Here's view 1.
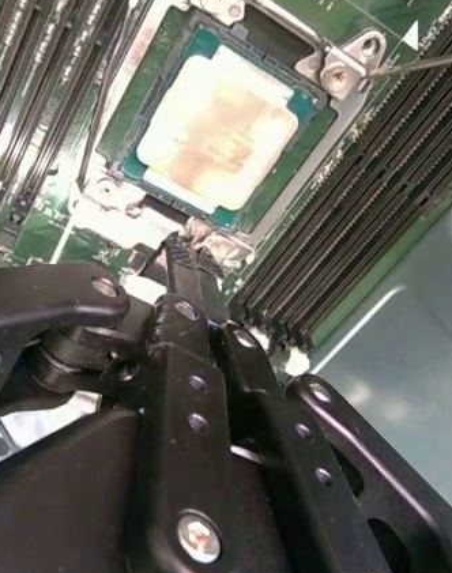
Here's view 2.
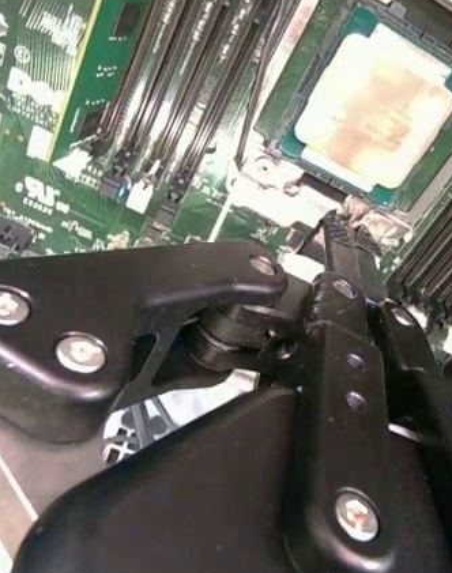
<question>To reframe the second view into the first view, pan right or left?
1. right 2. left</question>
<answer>1. right</answer>
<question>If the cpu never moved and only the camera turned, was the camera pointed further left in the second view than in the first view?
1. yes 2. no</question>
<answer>1. yes</answer>
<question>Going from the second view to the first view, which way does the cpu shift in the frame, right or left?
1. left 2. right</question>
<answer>1. left</answer>
